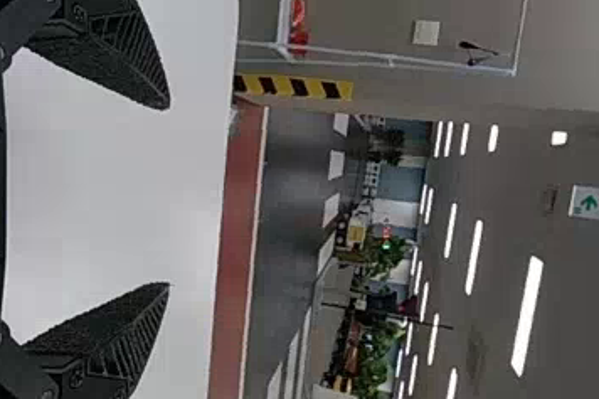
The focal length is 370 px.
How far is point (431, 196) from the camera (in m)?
11.56
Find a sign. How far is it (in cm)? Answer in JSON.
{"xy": [589, 202], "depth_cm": 264.3}
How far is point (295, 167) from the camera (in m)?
4.38
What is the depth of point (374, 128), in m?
12.42
